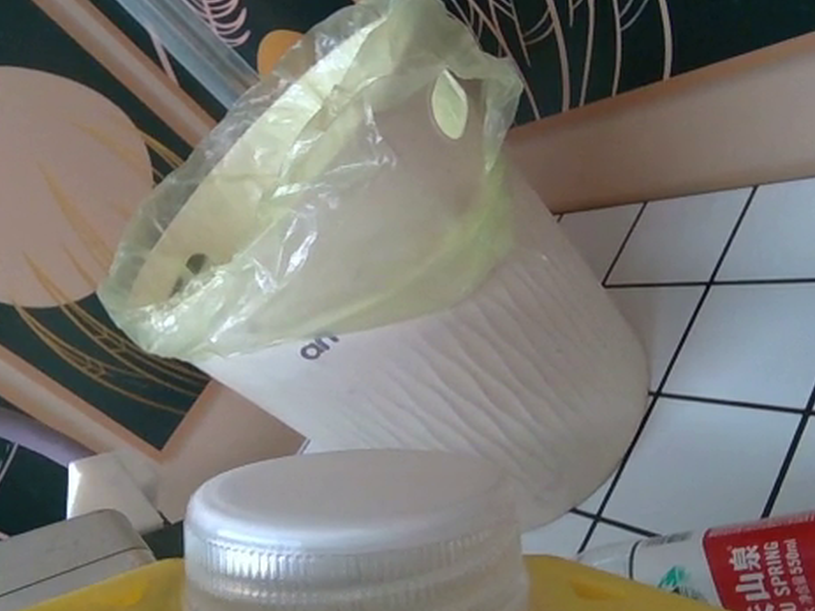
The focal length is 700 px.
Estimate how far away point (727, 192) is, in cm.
56.2
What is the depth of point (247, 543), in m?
0.075
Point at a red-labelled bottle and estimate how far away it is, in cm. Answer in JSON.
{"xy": [784, 569], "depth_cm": 30.3}
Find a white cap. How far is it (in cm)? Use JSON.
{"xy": [352, 560], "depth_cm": 7.2}
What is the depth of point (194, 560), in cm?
8.1
